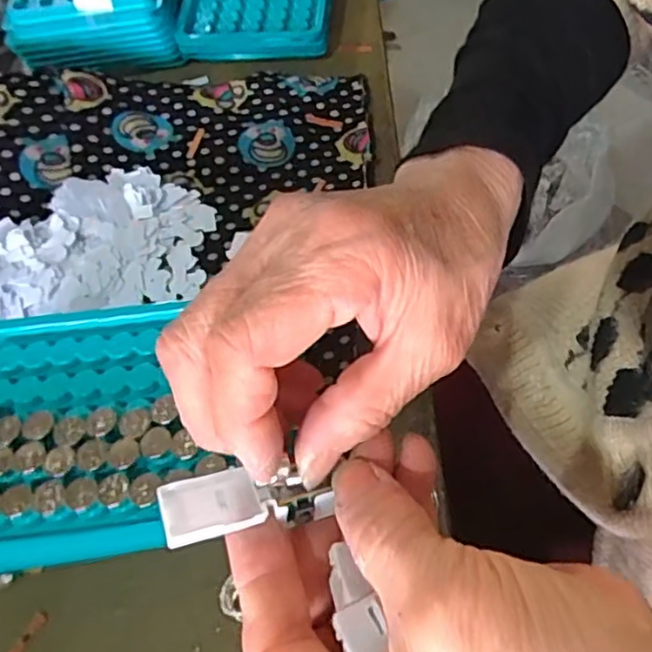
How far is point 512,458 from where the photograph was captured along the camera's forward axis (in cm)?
36.7

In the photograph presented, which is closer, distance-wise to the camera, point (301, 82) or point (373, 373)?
point (373, 373)

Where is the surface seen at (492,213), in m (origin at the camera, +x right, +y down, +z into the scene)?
(0.058, -0.039, 0.212)

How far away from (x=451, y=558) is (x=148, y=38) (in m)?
0.378

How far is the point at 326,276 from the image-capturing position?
172 mm

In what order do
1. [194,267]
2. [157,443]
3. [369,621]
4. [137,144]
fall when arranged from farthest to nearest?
[137,144] → [194,267] → [157,443] → [369,621]

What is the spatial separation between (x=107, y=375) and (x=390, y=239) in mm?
156

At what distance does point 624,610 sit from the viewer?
0.515 ft

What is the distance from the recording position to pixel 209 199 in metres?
0.361

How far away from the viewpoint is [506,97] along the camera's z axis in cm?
23.7

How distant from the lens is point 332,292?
0.565 ft

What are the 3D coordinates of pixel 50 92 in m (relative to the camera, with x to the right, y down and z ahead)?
(-0.152, -0.135, 0.386)

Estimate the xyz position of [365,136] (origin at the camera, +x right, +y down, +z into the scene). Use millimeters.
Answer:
(25, -111, 365)

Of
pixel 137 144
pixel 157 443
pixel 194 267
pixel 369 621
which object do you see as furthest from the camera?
pixel 137 144

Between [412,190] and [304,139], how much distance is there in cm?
17.8

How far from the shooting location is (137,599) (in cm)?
27.3

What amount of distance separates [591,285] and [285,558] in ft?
0.944

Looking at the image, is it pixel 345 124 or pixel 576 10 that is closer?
pixel 576 10

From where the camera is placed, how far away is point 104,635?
10.63 inches

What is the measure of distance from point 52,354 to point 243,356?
0.152m

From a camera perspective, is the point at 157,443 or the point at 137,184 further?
the point at 137,184

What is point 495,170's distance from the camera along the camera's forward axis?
0.736 ft

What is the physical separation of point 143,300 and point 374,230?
0.190 metres
